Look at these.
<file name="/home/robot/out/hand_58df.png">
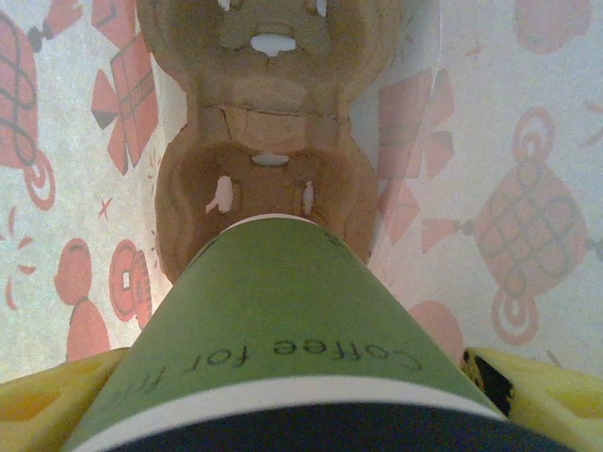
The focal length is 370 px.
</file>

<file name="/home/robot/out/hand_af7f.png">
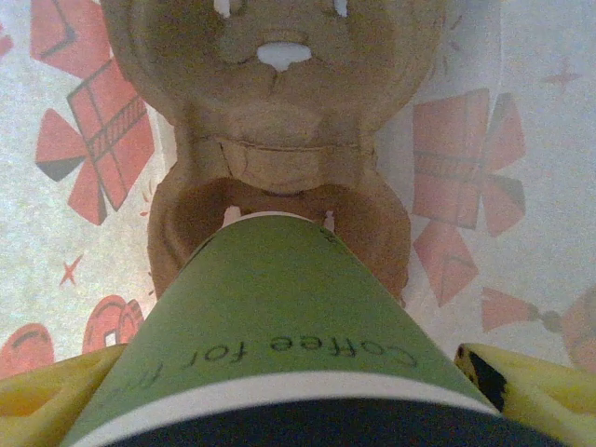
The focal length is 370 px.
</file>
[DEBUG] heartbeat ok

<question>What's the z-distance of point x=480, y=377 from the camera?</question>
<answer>About 7.7 centimetres.</answer>
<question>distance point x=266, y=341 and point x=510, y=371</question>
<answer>About 5.0 centimetres.</answer>
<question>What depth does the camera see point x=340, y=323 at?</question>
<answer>About 6.1 centimetres.</answer>
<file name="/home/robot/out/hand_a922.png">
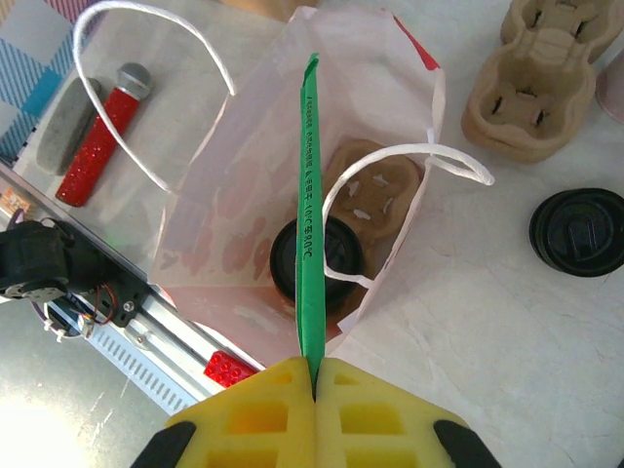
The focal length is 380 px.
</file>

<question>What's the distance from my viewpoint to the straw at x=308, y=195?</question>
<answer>About 13.0 centimetres.</answer>
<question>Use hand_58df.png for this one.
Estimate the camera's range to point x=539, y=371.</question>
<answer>About 7.5 centimetres.</answer>
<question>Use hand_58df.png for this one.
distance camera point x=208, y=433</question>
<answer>About 4.3 centimetres.</answer>
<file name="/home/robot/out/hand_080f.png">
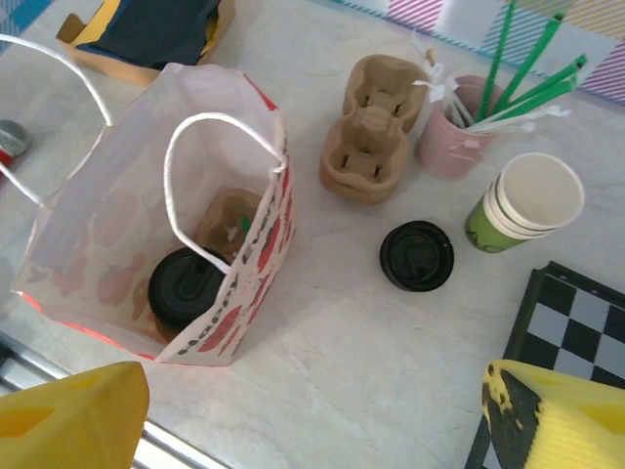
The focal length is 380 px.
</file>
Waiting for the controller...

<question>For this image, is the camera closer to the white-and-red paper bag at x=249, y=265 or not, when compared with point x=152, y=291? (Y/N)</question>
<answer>Y.</answer>
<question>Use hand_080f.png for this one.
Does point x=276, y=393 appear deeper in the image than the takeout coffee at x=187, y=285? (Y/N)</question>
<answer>Y.</answer>
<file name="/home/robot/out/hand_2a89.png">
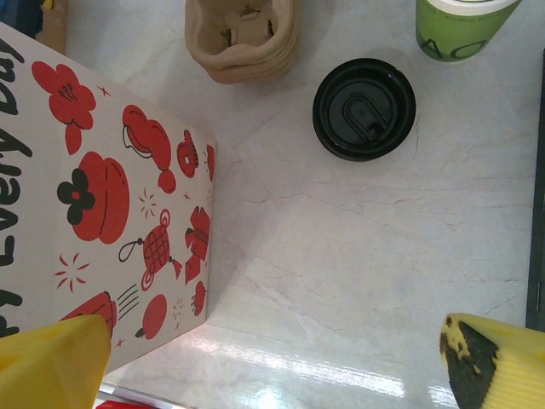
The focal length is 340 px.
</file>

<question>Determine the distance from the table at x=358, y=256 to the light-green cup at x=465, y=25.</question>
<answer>About 21.1 centimetres.</answer>
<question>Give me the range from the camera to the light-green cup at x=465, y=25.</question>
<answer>About 24.7 centimetres.</answer>
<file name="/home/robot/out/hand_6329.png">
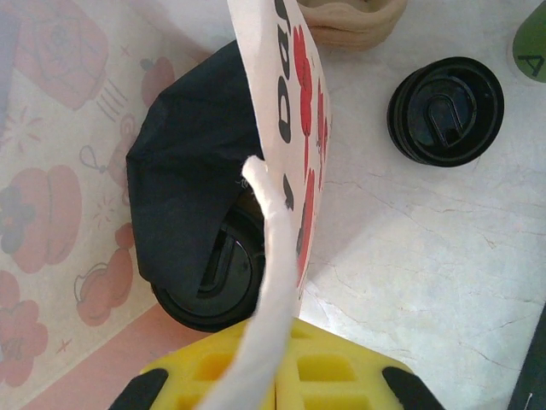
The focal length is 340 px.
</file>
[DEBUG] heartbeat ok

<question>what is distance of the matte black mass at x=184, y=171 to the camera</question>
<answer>About 22.1 centimetres.</answer>
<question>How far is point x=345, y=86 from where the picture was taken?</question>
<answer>About 33.4 centimetres.</answer>
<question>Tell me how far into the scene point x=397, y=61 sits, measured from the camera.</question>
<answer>About 32.7 centimetres.</answer>
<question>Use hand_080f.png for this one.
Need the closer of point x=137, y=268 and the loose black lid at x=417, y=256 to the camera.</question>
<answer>Point x=137, y=268.</answer>
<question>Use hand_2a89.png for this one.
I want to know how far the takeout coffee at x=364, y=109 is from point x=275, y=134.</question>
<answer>About 10.0 centimetres.</answer>
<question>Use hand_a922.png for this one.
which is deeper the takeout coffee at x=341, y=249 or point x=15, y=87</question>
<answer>Point x=15, y=87.</answer>
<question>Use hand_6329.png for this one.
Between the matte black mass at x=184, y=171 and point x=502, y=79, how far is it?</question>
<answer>About 31.0 centimetres.</answer>
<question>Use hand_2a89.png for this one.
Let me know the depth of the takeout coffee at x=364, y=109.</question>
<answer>About 31.7 centimetres.</answer>
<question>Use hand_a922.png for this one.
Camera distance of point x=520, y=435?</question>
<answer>About 40.8 centimetres.</answer>
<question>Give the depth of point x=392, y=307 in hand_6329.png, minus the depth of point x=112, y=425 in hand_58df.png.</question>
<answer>28.7 centimetres.</answer>
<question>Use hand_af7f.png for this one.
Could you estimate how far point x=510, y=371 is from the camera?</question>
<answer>About 7.0 centimetres.</answer>
